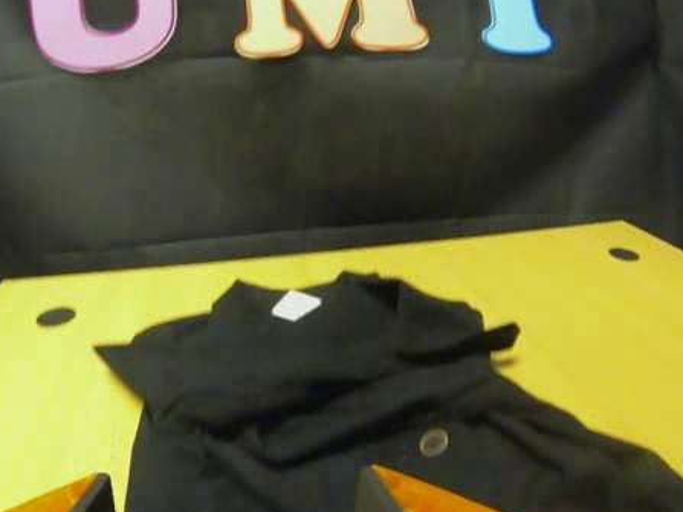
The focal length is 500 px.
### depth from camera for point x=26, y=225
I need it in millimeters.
738 millimeters.

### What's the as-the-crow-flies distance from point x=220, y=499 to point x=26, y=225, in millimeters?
730 millimeters.

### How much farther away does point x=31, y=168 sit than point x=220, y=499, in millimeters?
452 millimeters.

